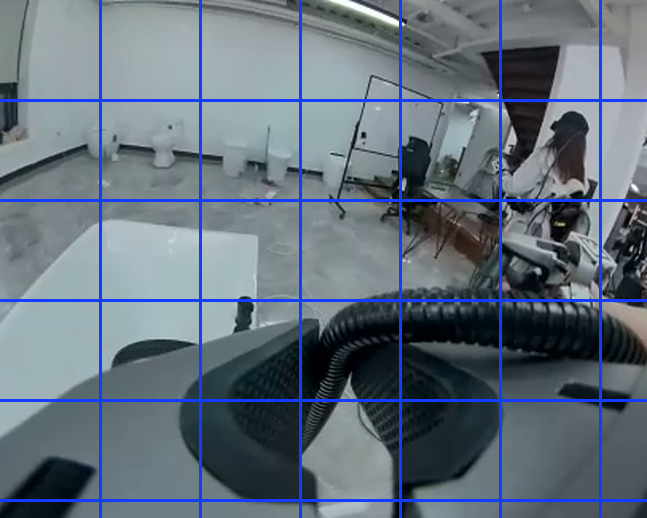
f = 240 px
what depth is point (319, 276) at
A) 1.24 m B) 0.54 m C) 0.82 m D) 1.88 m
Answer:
D) 1.88 m
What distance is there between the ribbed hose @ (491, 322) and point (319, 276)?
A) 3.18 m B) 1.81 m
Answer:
B) 1.81 m
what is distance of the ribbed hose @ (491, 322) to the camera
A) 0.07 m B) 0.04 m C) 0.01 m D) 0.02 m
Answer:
A) 0.07 m
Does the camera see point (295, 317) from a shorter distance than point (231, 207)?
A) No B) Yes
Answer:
B) Yes
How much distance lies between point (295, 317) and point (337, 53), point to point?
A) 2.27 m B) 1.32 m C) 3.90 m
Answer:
C) 3.90 m
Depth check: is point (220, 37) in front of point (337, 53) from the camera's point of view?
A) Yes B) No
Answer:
A) Yes
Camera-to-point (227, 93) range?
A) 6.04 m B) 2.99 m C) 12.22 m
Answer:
B) 2.99 m
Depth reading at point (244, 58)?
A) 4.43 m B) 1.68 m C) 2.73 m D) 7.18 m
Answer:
C) 2.73 m
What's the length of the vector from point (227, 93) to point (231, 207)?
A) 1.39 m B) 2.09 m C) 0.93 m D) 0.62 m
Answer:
B) 2.09 m
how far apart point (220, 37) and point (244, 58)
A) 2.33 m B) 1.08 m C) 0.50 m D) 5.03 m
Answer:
C) 0.50 m
